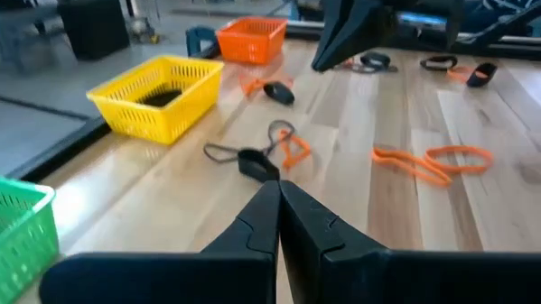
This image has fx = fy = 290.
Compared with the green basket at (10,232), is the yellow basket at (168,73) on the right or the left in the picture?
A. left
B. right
B. right
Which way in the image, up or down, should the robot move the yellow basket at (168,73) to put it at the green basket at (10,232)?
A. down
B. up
A. down
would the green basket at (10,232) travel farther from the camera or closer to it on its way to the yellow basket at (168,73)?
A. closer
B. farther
B. farther
